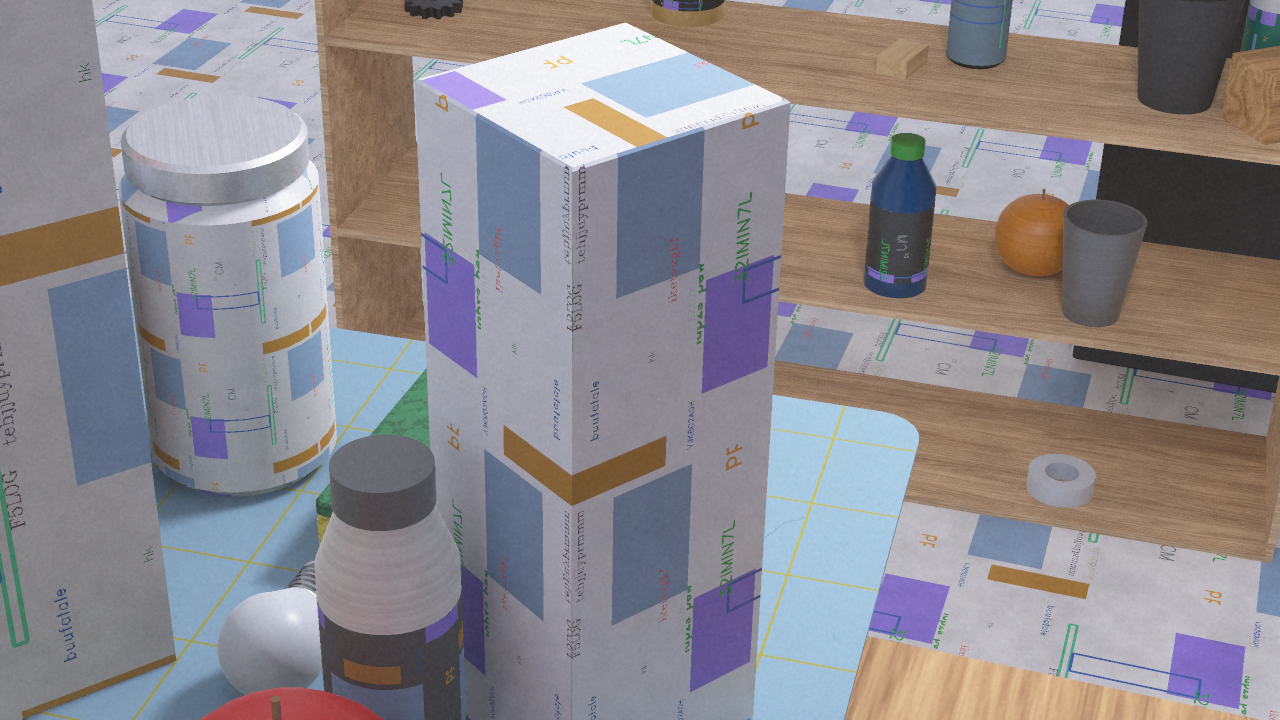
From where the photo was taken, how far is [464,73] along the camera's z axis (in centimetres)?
54.7

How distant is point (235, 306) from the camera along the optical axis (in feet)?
2.297

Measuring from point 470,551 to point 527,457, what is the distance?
5.8 centimetres

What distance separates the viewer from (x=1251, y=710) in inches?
64.30

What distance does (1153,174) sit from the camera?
1986mm

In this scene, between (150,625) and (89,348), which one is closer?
(89,348)

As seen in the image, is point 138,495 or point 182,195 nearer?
point 138,495

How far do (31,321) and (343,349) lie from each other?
0.269m

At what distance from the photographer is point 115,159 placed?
2.497m

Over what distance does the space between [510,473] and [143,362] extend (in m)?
0.219

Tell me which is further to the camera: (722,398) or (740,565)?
(740,565)

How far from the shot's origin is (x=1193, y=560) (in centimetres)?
181.0

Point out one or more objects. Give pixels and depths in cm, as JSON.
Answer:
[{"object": "bottle", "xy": [390, 585], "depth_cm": 56.7}, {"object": "box", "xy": [603, 371], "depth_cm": 53.3}]

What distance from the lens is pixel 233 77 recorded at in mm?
2728

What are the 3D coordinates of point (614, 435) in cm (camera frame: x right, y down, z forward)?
(-0.7, 2.1, 54.7)

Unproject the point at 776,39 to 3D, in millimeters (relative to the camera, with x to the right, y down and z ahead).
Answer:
(124, -292, 1823)

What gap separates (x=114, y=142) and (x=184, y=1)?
0.503 meters

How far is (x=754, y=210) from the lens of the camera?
0.545 metres
